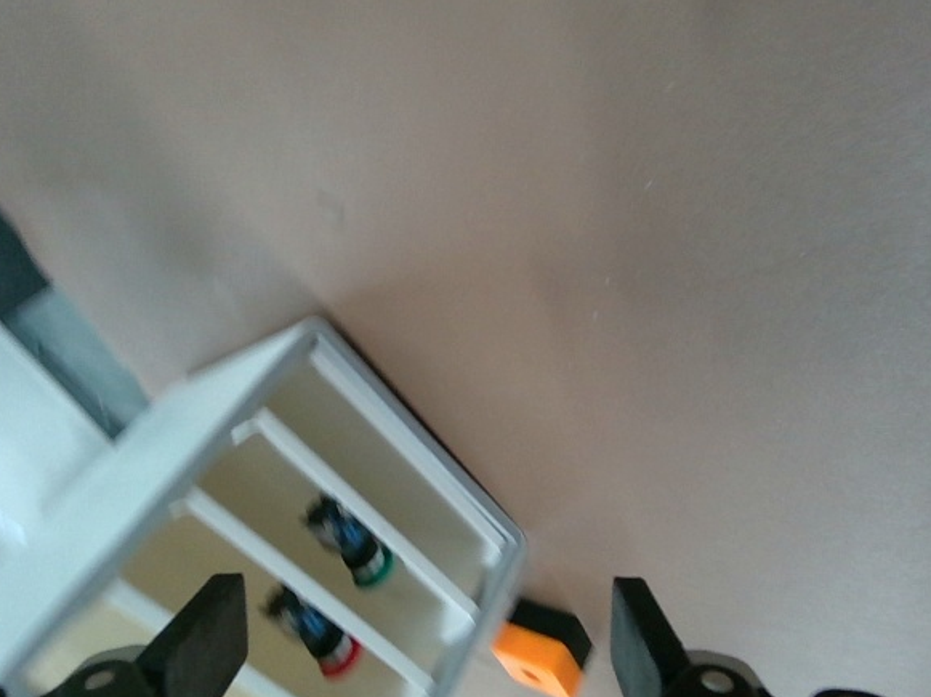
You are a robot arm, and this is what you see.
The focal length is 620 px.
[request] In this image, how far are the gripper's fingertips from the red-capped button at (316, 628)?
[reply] approximately 32.9 cm
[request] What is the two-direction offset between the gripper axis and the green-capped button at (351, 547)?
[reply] left 8.0 cm; down 9.7 cm
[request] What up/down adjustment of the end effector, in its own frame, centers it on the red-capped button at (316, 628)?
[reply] down 14.8 cm
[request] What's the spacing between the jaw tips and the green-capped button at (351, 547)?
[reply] approximately 33.0 cm
